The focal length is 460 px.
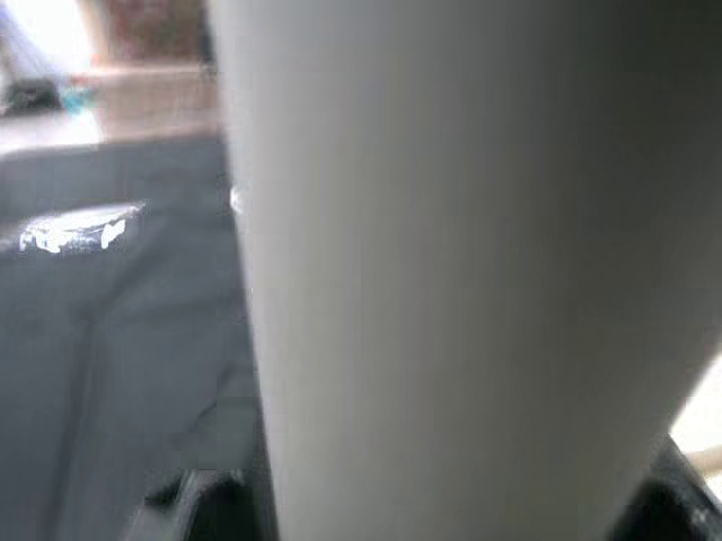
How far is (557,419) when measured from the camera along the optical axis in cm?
5.0

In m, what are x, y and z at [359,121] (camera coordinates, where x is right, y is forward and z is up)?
(0.000, 0.038, 0.012)

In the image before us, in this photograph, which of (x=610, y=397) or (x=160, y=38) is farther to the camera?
(x=160, y=38)

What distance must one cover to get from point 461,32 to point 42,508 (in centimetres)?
24.1

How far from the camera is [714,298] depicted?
4.5cm

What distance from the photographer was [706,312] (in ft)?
0.151

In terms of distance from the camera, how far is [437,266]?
42 millimetres

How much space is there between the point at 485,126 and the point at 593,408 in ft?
0.113

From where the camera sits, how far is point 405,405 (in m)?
0.051

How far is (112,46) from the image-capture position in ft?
2.777

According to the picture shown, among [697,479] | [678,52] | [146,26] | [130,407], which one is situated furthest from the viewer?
[146,26]

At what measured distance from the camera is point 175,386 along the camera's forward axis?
9.34 inches

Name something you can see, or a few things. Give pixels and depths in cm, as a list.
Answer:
- lens (452, 271): 4.2 cm

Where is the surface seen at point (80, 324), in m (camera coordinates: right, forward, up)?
(-0.169, 0.273, -0.038)

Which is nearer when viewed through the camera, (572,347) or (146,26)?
(572,347)

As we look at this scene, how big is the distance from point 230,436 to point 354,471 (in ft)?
0.073

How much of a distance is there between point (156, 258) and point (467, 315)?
322mm

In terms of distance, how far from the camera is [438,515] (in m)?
0.060
